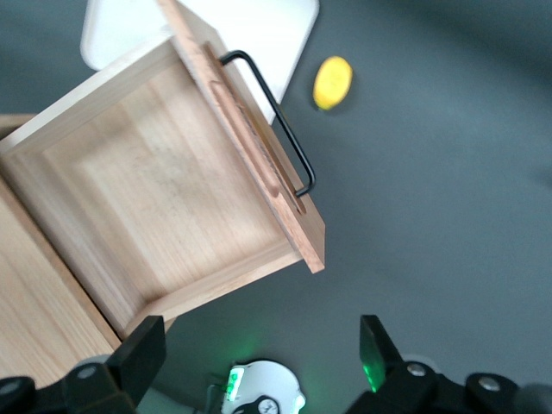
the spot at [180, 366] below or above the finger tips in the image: below
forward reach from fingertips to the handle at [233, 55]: 22 cm
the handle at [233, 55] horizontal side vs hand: left
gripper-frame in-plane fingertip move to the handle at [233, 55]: left by 4 cm / up by 19 cm
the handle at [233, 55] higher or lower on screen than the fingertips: higher
